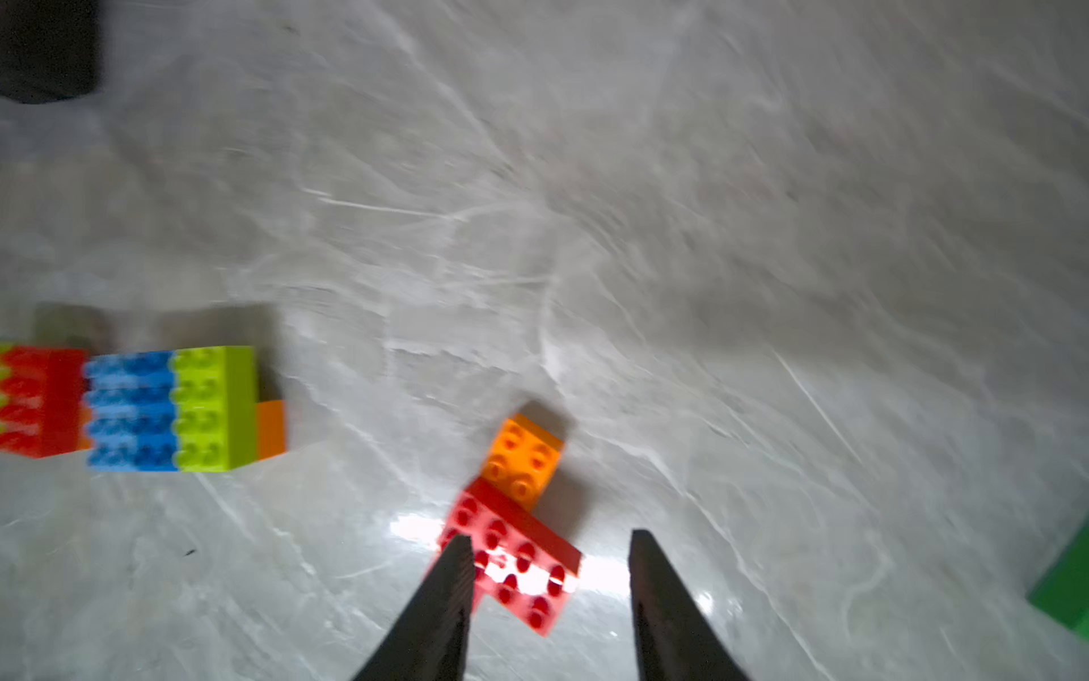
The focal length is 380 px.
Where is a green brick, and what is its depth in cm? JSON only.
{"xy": [213, 395], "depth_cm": 20.6}
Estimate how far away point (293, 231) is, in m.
0.24
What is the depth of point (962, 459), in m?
0.17
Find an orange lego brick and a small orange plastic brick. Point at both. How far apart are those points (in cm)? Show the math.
Orange lego brick: pixel (270, 410), depth ≈ 23.4 cm
Small orange plastic brick: pixel (527, 450), depth ≈ 19.1 cm
Difference in the image plane ≈ 15.9 cm
Depth difference = 23.4 - 19.1 = 4.3 cm
Total distance = √(difference in the image plane² + depth difference²) = √(15.9² + 4.3²) = 16.5 cm
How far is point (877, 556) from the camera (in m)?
0.18
